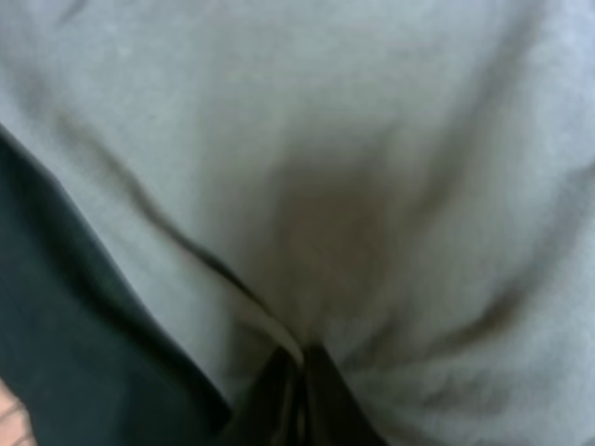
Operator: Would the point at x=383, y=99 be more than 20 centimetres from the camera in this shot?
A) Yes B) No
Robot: B
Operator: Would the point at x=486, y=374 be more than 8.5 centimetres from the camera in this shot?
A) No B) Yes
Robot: B
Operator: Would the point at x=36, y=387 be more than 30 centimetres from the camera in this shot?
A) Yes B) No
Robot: B
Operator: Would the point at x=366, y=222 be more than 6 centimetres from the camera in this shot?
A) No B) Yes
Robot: B
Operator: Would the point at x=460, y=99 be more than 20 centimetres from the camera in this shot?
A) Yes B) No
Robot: B
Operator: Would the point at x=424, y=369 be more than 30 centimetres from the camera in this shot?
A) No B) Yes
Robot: A
